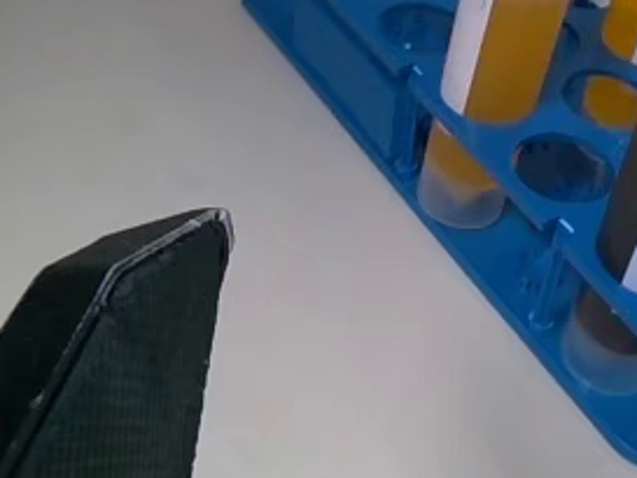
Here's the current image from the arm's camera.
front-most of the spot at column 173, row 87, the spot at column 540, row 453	The spot at column 540, row 453
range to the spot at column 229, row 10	14.0 inches
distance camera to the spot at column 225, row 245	4.0 inches
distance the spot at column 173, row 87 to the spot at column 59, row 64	1.6 inches
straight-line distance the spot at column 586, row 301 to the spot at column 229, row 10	7.5 inches
